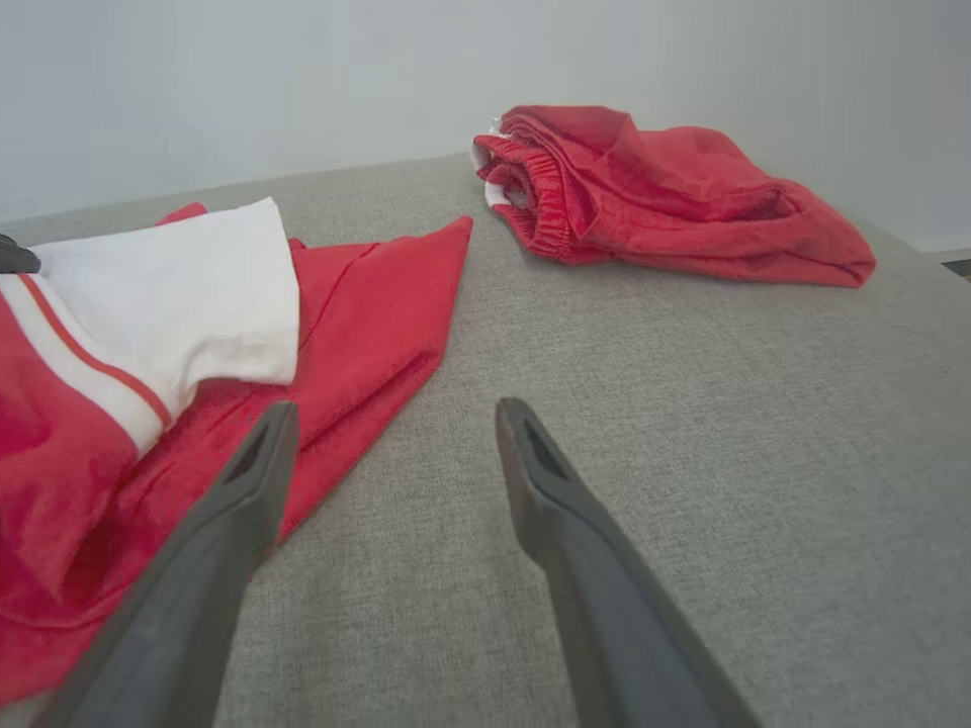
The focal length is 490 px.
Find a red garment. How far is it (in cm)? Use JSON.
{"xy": [609, 190], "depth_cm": 21.1}
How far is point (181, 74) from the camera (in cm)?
46.4
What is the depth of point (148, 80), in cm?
46.4
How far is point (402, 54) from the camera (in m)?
0.47
